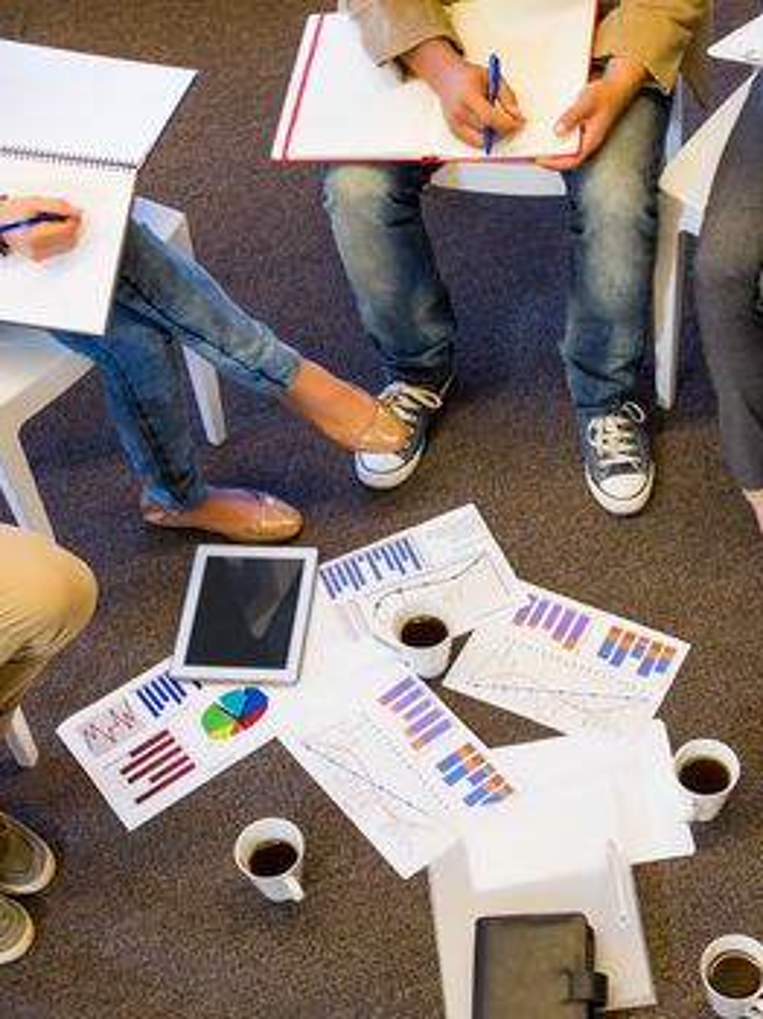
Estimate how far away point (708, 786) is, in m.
2.020
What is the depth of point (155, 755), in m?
2.211
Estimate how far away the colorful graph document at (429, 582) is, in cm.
238.3
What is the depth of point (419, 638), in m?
2.225
